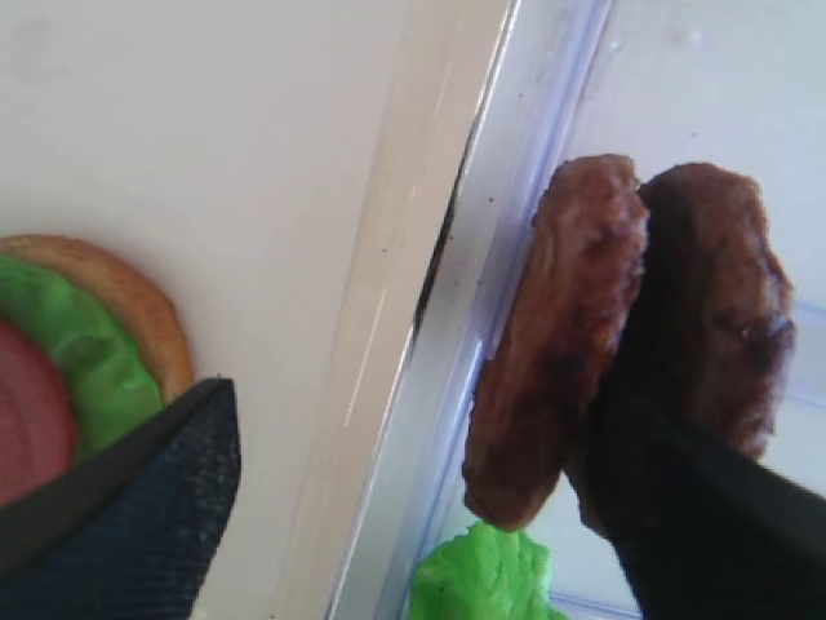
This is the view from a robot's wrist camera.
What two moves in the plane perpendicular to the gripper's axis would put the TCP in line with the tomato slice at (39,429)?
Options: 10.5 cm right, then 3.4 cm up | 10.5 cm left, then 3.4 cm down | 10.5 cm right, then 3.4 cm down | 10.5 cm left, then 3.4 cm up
10.5 cm left, then 3.4 cm down
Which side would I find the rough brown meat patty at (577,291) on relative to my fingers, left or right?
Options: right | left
right
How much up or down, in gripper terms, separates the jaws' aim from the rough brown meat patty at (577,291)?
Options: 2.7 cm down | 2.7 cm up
2.7 cm up
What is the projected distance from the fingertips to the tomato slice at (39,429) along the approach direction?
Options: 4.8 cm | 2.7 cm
4.8 cm
